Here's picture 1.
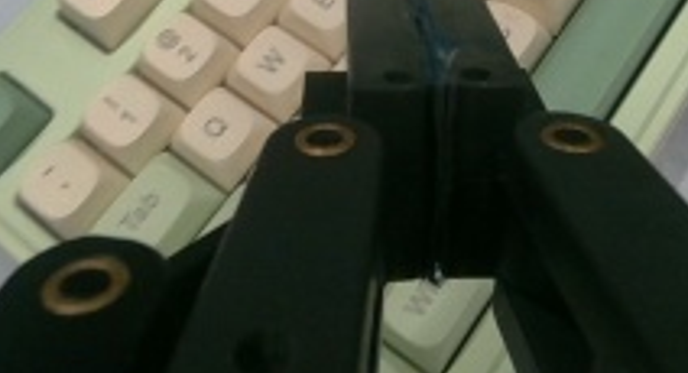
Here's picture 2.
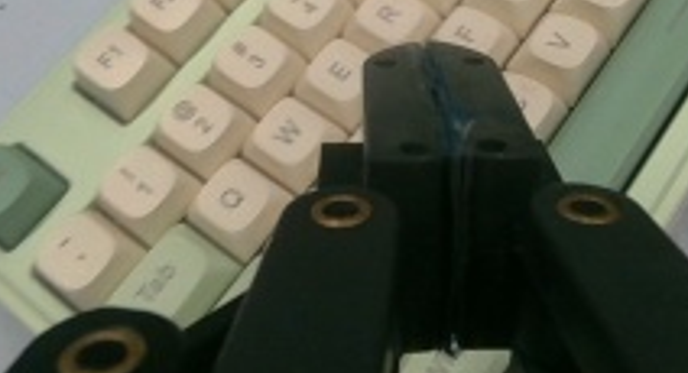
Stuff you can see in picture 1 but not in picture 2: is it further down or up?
down

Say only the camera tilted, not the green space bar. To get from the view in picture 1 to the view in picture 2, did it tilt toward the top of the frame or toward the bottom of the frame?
toward the top of the frame

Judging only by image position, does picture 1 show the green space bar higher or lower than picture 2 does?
higher

